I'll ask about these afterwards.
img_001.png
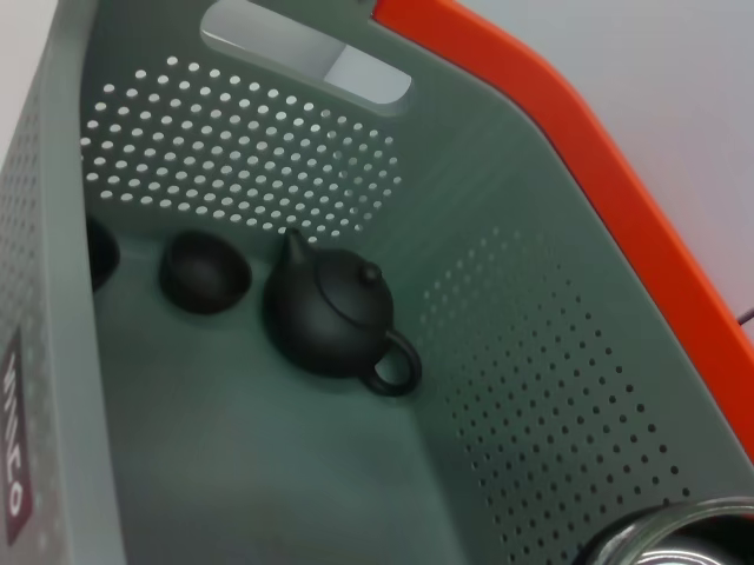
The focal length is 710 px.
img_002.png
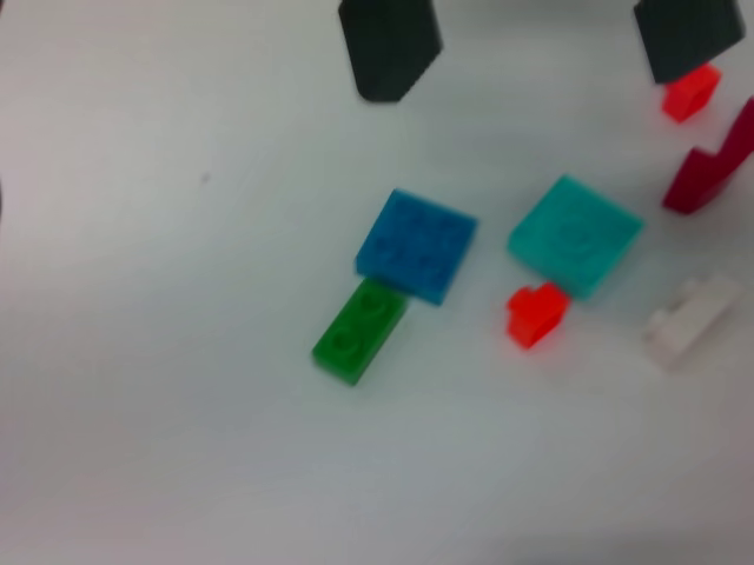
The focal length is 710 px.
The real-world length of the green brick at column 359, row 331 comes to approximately 3.4 cm.
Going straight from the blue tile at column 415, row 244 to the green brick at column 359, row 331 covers 3.6 cm.
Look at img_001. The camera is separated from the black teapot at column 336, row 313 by 38.2 cm.
